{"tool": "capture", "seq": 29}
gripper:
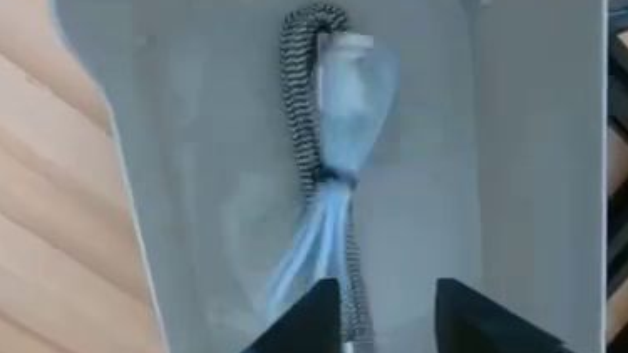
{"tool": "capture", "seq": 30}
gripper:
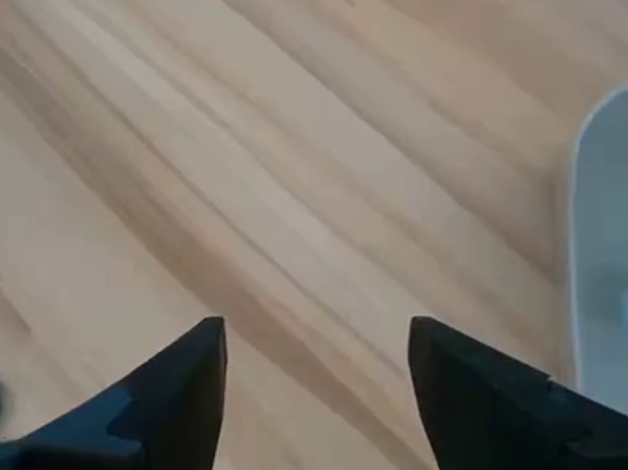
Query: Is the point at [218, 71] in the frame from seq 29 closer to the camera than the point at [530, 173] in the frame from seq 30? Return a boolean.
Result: True
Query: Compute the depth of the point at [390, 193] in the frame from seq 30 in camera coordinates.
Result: ~11.1 inches.
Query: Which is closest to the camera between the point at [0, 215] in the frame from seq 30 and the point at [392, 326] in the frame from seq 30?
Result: The point at [392, 326] in the frame from seq 30.
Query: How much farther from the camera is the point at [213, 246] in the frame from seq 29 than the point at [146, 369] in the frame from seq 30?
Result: 6.2 inches.
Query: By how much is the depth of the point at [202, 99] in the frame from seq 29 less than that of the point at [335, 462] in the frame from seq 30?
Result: 2.7 inches.
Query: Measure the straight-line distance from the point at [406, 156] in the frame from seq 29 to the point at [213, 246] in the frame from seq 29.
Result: ~3.6 inches.
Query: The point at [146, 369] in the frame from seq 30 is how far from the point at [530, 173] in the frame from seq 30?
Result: ~9.3 inches.
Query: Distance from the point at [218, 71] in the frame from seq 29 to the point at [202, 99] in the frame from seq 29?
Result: ~0.5 inches.
